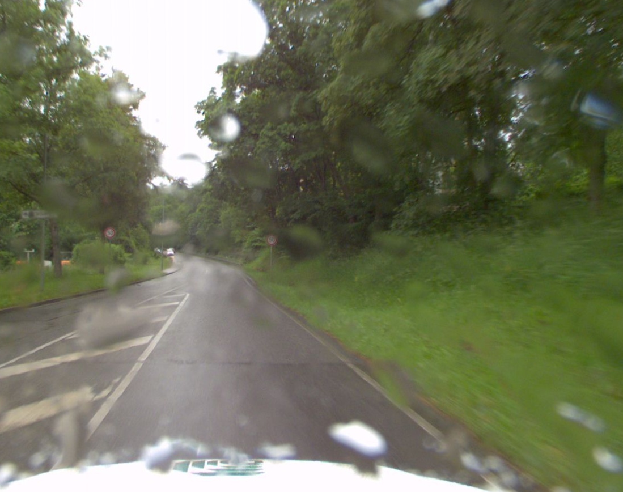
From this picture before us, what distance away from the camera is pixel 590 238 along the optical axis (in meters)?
11.0

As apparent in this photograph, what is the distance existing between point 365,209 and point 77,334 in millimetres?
20991

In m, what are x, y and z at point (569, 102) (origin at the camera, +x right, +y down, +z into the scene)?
(4.34, -2.46, 10.61)

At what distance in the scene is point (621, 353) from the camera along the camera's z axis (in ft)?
22.3

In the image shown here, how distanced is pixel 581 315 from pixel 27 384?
748 cm

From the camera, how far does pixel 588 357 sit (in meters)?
6.74

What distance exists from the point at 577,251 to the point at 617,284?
2.14 metres

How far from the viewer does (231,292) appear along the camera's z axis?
23739mm

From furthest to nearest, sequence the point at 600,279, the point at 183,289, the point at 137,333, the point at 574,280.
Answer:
the point at 183,289, the point at 137,333, the point at 574,280, the point at 600,279

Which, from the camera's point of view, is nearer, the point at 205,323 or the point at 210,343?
the point at 210,343

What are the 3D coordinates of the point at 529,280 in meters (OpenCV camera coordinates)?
(3.66, 0.60, 10.45)

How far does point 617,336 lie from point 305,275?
28.1 m

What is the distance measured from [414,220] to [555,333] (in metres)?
11.5

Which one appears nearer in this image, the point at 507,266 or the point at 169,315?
the point at 507,266

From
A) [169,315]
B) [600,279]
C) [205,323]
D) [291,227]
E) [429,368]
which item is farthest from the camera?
[291,227]

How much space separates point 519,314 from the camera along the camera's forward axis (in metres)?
9.31

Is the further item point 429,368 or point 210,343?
point 210,343

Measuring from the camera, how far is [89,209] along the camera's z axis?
116ft

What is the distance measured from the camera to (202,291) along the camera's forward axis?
2449cm

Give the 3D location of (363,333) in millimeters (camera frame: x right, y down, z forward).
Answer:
(789, 1476, 9716)

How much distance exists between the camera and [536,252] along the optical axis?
432 inches

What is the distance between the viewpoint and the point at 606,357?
262 inches

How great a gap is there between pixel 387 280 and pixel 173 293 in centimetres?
893
